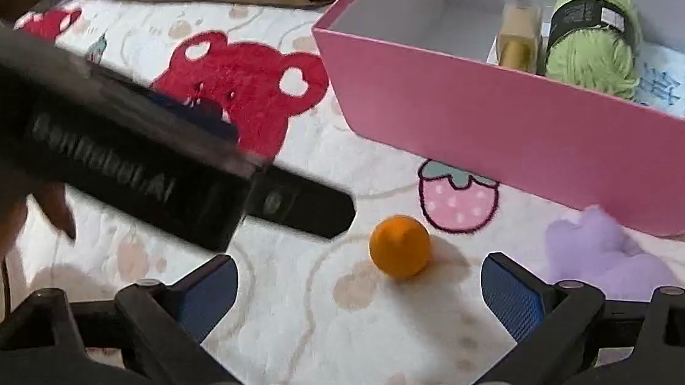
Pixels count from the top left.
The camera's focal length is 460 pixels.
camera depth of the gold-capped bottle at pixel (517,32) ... 34.8 cm.
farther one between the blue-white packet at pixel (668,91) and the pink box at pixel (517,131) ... The blue-white packet.
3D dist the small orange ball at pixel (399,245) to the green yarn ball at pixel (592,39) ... 20.6 cm.
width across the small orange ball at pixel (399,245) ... 4.0 cm.
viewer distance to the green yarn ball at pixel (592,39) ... 30.1 cm.
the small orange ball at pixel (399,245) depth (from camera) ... 27.8 cm.
